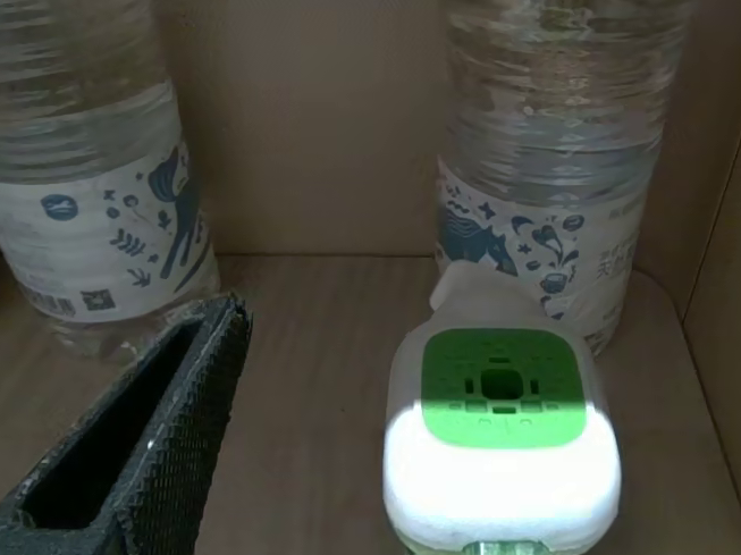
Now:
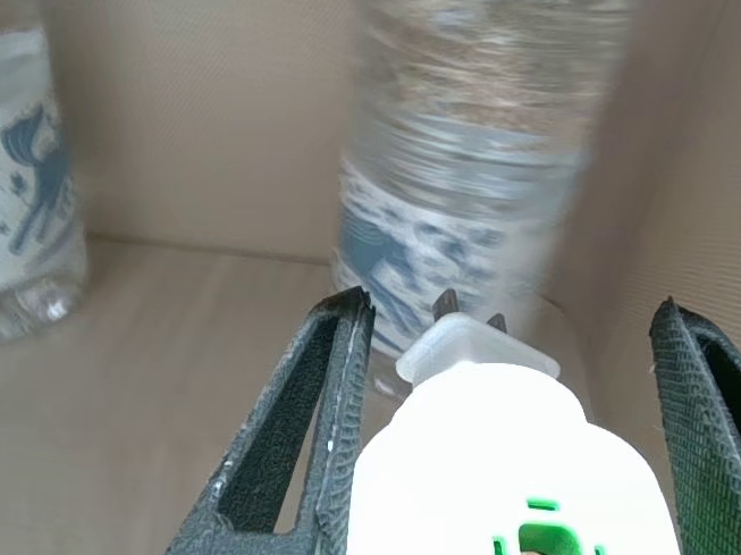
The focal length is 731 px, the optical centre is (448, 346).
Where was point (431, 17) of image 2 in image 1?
[504, 32]
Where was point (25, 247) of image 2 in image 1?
[172, 272]
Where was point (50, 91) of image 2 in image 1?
[180, 134]
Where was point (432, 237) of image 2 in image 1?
[524, 227]
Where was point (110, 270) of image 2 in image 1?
[238, 282]
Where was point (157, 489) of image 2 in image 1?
[302, 471]
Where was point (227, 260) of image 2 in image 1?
[338, 262]
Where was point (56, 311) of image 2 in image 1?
hidden
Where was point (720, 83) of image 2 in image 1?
out of view
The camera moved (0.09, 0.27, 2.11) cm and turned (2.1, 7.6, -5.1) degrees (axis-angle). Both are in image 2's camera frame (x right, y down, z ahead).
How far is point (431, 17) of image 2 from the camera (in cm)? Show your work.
Same point in image 1: (504, 32)
Lens distortion: small
With the camera's turn undone = (504, 32) rotated by (-2.1, -7.6, 5.1) degrees = (433, 66)
Parallax in y = 66 − 17 = 49 px
Pixels from centre = 66 − 346 = -280 px
Depth = (focal length × move down − pixels from centre × move ahead) / parallax = (731 × 0.27 − (-280) × 2.11) / 49 = (197.37 − (-590.8)) / 49 = 788.17 / 49 = 16.1 cm
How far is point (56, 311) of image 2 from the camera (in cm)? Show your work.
Same point in image 1: hidden, so can't triangulate
Depth by eye ≈ 24.0 cm
